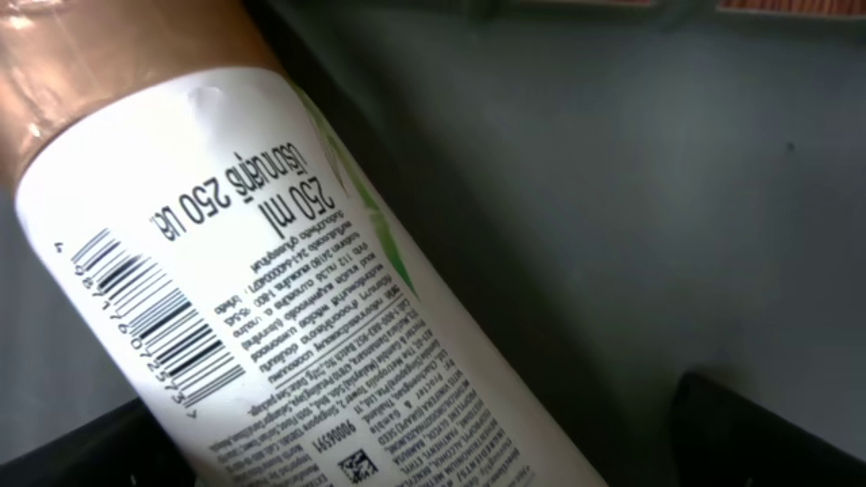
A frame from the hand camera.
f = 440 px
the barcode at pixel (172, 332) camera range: 6cm
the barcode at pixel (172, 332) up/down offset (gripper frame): 3cm up
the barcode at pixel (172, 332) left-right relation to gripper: Left
